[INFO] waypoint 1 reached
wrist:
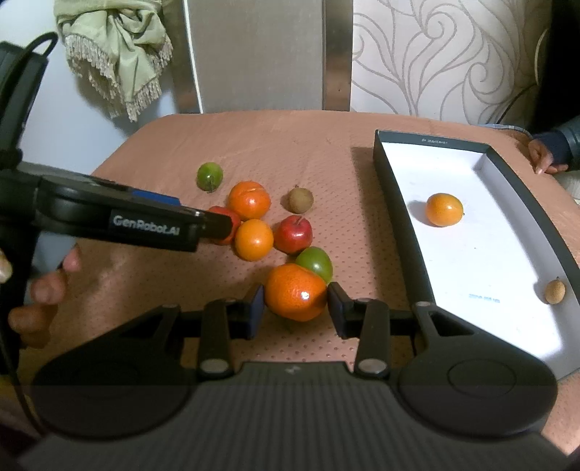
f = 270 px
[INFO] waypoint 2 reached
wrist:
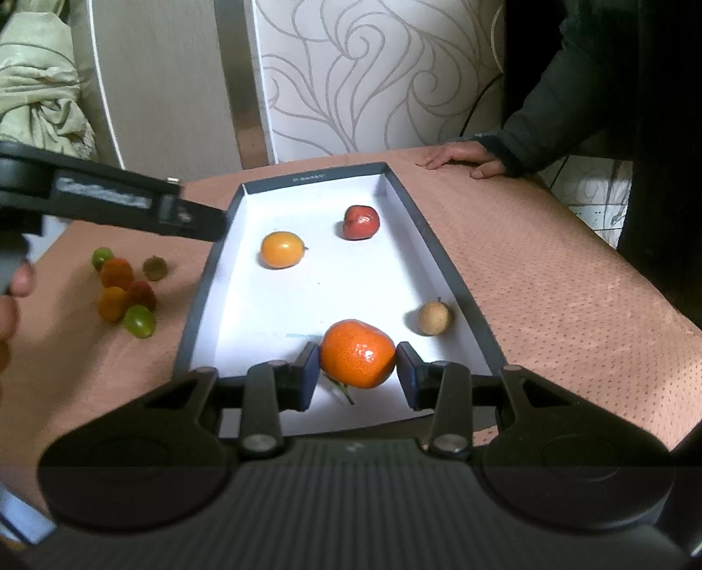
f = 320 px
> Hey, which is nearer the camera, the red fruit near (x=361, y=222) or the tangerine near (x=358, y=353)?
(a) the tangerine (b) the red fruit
(a)
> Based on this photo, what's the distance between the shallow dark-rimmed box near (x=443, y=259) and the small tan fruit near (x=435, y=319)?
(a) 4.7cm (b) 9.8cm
(a)
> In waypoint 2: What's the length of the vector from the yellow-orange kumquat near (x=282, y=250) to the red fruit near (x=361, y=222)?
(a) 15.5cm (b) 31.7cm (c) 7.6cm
(c)
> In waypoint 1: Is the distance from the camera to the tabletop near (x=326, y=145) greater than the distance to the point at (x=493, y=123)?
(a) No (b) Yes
(a)
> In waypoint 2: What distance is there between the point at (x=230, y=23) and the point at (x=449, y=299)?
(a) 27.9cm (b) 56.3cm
(b)
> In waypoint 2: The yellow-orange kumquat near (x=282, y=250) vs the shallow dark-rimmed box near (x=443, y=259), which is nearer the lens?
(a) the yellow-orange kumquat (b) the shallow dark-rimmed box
(b)
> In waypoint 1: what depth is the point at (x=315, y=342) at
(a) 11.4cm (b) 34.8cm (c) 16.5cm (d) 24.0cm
(c)
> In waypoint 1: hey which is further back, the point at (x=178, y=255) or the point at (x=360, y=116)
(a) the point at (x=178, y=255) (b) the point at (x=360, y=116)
(b)
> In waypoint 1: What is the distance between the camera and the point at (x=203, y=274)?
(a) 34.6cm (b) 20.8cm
(b)
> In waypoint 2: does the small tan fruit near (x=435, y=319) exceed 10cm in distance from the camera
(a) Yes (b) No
(a)
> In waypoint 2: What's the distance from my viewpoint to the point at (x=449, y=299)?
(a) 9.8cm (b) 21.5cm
(b)
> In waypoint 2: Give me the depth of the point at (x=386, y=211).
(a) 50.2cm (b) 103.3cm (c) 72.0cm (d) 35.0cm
(d)
